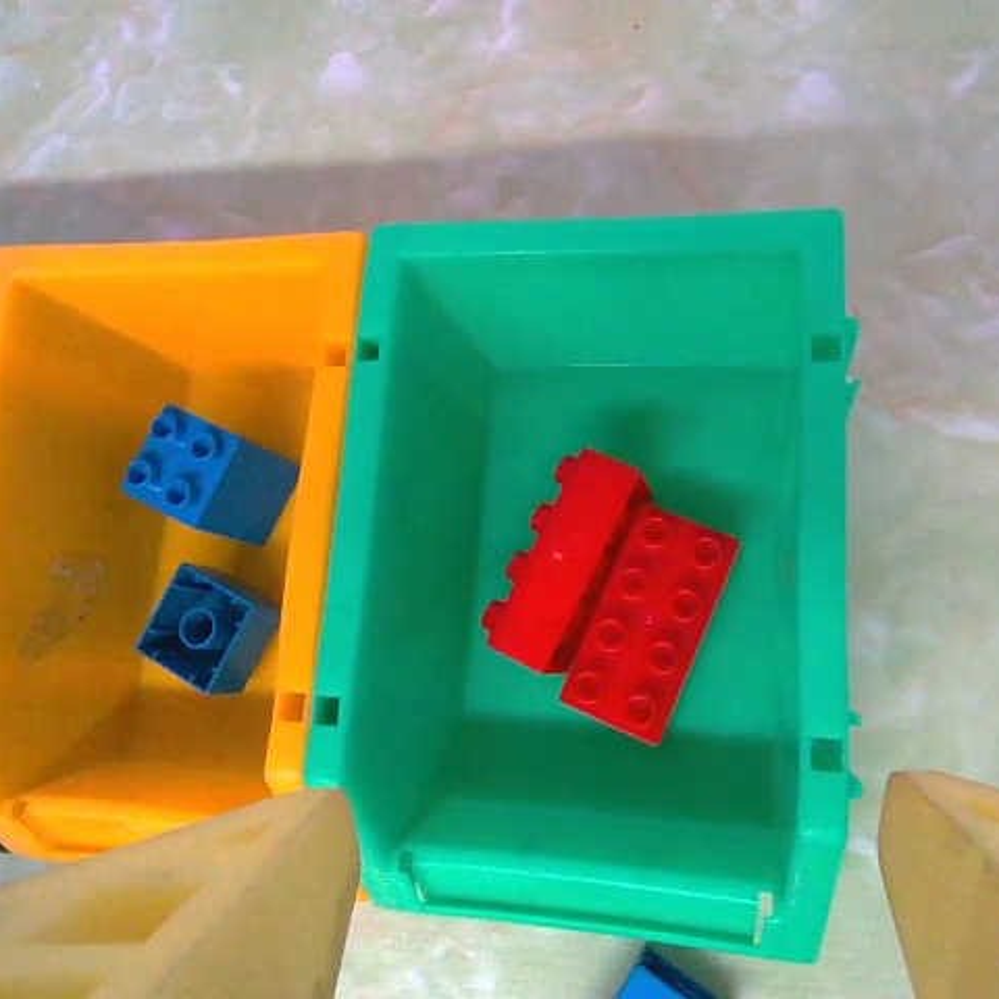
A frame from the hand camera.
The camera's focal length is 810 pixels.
Input: Right or left: which way to slide the gripper toward the green bin at (x=398, y=523)?
Output: I'm going with left.
Input: how far do I still have to push forward to be even with the green bin at (x=398, y=523)
Output: That'd be 11.9 cm.
